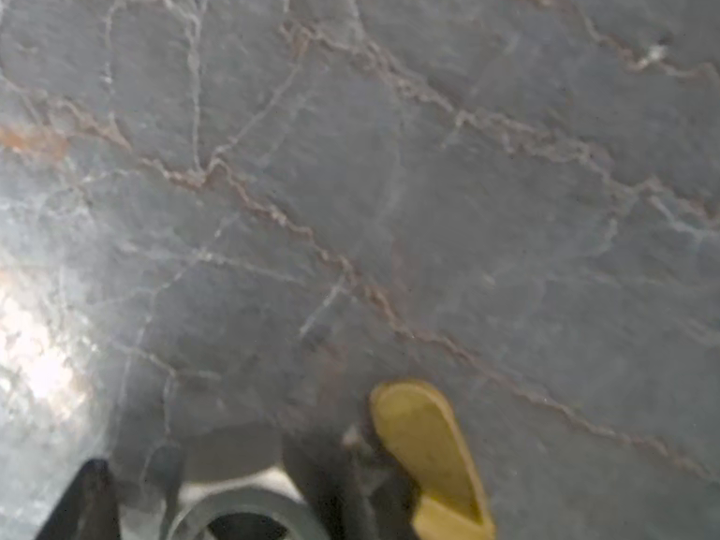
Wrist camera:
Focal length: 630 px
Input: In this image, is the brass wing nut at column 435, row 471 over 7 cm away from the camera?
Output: yes
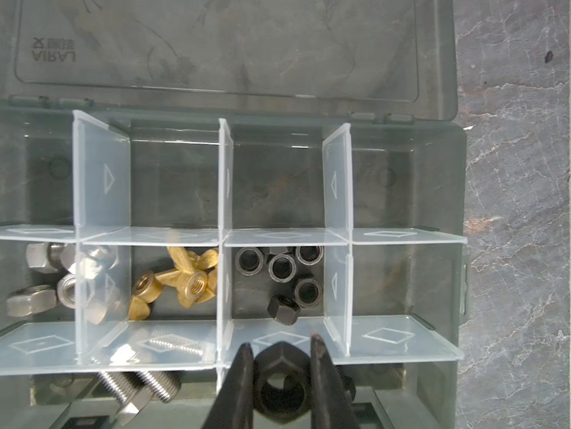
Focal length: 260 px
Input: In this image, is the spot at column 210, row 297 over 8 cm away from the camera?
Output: yes
